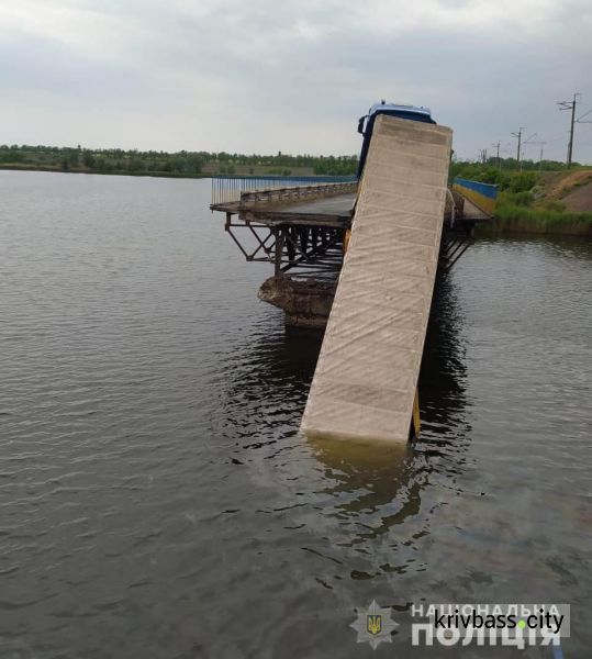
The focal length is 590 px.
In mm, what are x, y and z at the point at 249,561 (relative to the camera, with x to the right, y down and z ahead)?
(-935, 4710, 11930)

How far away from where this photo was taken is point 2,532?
12703mm

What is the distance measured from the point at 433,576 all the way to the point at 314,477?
4249 mm

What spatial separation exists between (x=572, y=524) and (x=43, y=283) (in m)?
33.2

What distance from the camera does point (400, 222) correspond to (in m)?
21.8

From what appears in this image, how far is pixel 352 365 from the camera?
1848cm

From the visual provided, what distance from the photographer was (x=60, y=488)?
14.5 meters

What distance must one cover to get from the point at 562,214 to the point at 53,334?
224 ft

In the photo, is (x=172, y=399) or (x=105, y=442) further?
(x=172, y=399)

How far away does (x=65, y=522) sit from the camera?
13086 mm

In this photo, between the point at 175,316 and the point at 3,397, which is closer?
the point at 3,397

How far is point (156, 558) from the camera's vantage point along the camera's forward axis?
11922mm

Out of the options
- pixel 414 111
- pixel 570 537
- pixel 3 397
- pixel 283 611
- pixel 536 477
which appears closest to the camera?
pixel 283 611

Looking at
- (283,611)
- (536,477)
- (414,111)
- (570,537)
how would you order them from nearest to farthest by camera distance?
(283,611) < (570,537) < (536,477) < (414,111)

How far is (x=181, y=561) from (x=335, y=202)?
104 ft

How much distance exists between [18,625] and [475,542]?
29.8 feet

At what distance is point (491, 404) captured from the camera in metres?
21.0

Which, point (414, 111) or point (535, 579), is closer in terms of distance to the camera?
point (535, 579)

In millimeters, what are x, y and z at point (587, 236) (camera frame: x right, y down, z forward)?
(36453, -11624, 73688)

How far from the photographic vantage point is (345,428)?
56.3ft

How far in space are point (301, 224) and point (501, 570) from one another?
18.2 m

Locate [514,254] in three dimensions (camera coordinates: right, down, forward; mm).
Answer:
(22463, -7732, 60469)

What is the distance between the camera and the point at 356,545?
41.0ft
